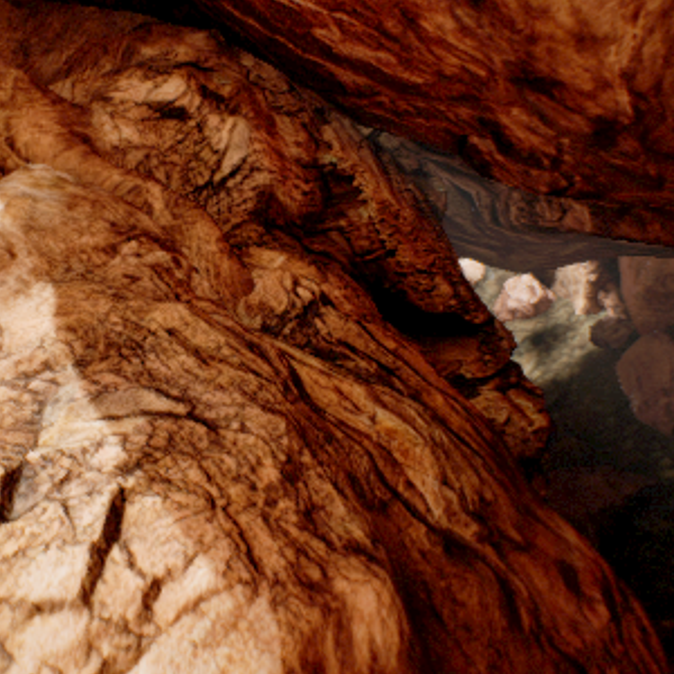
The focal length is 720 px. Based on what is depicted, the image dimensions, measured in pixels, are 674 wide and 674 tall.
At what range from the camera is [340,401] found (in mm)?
9670

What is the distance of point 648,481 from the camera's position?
2753 centimetres

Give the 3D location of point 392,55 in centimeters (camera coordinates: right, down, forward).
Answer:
(88, -479, 1205)

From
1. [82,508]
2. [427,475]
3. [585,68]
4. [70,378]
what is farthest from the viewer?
[585,68]

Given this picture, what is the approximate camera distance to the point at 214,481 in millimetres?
6622

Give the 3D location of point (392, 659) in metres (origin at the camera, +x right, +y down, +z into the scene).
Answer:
(0.38, 2.60, 6.34)

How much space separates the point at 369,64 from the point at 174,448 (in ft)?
28.1

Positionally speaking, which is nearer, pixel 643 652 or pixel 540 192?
pixel 643 652

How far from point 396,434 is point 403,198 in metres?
8.00

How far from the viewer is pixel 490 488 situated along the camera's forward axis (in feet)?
31.6

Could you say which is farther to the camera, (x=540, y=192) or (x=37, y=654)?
(x=540, y=192)

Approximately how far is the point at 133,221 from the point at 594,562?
759cm

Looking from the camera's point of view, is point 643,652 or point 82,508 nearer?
point 82,508

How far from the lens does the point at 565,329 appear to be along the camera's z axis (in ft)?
119

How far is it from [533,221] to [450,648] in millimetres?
12470

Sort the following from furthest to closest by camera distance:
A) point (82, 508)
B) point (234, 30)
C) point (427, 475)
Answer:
point (234, 30) > point (427, 475) > point (82, 508)

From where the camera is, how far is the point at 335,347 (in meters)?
10.9

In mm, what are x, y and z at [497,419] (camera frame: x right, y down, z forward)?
(3031, 1533, 15207)

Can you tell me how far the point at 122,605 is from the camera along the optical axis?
5619 millimetres

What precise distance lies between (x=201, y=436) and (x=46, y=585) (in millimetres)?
1972

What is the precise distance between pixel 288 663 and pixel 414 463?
3565 mm

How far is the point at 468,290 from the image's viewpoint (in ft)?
53.7

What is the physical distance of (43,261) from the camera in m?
9.42
